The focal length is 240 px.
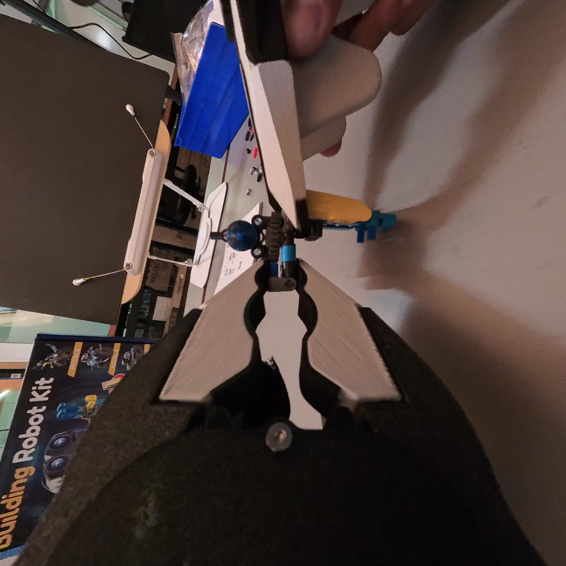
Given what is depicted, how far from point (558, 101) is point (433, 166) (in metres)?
0.046

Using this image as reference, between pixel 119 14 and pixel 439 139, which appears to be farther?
pixel 119 14

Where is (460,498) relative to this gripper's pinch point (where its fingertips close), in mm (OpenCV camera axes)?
(32, 54, -109)

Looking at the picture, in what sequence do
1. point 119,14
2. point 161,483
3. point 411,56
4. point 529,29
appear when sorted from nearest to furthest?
1. point 161,483
2. point 529,29
3. point 411,56
4. point 119,14

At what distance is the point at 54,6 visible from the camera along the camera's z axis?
3.241 metres

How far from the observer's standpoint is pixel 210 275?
0.476 meters

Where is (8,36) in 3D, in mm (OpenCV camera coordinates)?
(-420, -378, 364)

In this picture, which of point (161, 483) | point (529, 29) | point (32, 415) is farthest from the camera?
point (32, 415)

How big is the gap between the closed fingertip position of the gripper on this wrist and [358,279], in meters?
0.052

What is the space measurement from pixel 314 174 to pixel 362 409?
0.216m

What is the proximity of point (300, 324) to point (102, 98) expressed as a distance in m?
0.493

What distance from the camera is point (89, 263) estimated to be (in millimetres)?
394

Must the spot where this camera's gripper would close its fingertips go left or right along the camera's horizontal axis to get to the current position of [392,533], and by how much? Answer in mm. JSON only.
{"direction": "right", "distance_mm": 18}

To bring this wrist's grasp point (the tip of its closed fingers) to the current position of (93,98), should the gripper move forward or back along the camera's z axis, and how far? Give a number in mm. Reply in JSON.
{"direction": "forward", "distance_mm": 233}

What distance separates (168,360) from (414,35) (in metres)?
0.240

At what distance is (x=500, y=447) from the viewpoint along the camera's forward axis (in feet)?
0.292

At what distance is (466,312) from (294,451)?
9.9cm

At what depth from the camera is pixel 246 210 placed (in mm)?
367

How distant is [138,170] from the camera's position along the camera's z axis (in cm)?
40.0

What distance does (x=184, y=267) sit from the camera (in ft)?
12.818

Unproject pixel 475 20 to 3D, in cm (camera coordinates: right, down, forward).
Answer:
(10.2, -13.9, 12.5)

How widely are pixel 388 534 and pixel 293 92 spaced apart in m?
0.128

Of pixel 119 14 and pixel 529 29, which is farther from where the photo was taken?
pixel 119 14

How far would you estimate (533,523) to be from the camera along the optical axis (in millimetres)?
79

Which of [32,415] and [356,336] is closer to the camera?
[356,336]

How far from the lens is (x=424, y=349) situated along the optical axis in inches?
4.62

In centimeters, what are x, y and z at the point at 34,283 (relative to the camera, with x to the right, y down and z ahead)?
(-39.9, 0.0, 38.1)
